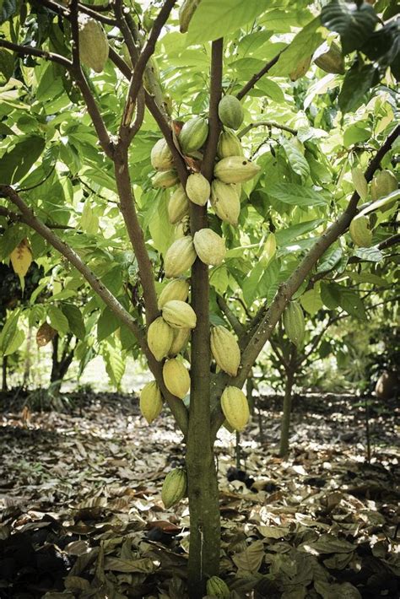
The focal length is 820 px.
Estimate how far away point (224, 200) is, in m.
2.50
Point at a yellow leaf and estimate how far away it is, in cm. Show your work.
Pixel: (21, 258)
Edges: (19, 275), (24, 239)
Apparent size = √((24 − 19)² + (275 − 239)²) = 36 px
Real size ≈ 13.4 cm
Depth = focal length × real size / apparent size = 820 × 13.4 / 36 = 305.2 cm
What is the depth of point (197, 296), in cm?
262.8
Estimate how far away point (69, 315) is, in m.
3.23
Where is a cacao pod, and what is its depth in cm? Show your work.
Pixel: (92, 43)
Edges: (85, 14), (98, 72)
Apparent size = √((98 − 85)² + (72 − 14)²) = 59 px
Real size ≈ 16.7 cm
Depth = focal length × real size / apparent size = 820 × 16.7 / 59 = 232.1 cm
